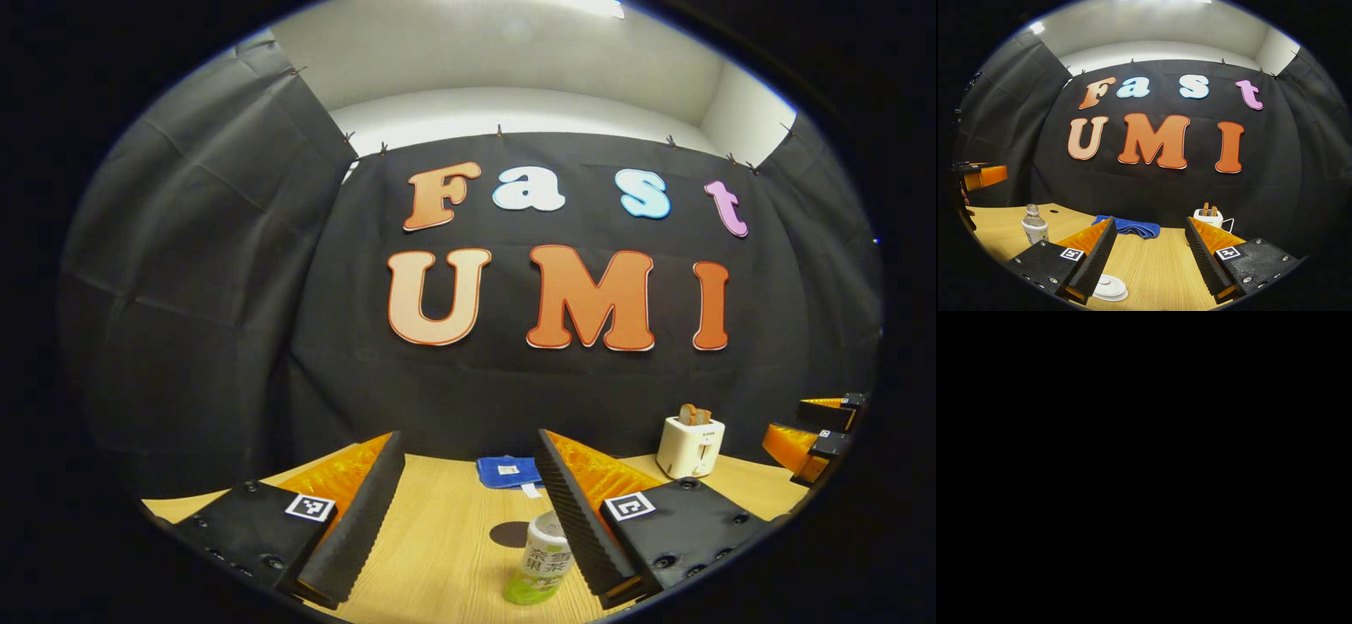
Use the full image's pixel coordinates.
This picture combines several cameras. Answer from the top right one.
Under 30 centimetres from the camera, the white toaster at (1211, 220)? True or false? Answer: False.
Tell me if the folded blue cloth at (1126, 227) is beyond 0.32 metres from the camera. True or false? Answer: True.
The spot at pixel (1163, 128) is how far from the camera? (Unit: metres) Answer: 0.749 metres.
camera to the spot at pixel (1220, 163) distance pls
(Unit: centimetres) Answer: 63.2 centimetres.
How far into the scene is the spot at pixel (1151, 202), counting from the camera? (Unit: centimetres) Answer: 69.6 centimetres.
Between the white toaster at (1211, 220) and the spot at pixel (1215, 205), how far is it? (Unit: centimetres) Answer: 23.3 centimetres.
